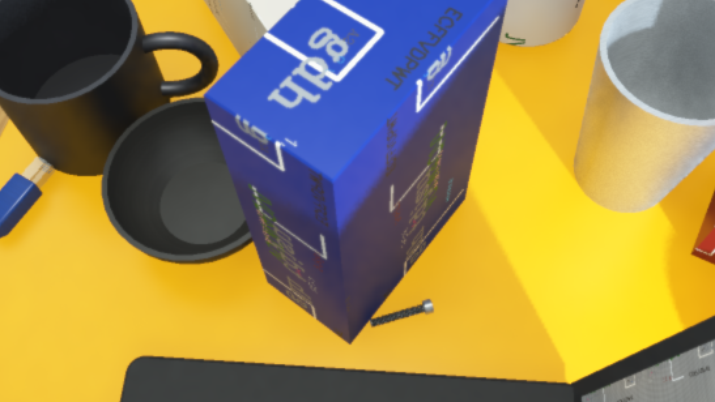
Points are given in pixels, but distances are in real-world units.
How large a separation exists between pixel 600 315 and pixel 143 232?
248 millimetres

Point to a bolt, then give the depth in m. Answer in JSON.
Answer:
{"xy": [404, 313], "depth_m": 0.425}

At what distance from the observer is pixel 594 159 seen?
42.3 cm

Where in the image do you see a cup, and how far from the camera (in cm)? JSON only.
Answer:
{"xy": [673, 76], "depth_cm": 42.5}

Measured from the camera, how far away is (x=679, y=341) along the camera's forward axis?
0.321 meters

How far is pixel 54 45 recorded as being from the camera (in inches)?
19.07

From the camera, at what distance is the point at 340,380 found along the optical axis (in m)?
0.404

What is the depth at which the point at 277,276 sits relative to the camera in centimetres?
41.1

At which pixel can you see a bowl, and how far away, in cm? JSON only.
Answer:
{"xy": [174, 187], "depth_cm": 46.3}

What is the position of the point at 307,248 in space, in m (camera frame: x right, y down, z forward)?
(-0.021, 0.020, 0.336)

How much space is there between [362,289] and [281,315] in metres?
0.074

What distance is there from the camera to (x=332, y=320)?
0.407 metres

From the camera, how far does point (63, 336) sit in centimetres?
42.9

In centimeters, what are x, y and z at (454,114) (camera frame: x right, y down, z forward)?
(4.0, -3.6, 33.5)

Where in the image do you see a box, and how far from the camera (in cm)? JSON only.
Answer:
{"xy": [362, 119], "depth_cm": 26.9}

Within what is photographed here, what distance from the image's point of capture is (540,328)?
0.426 m
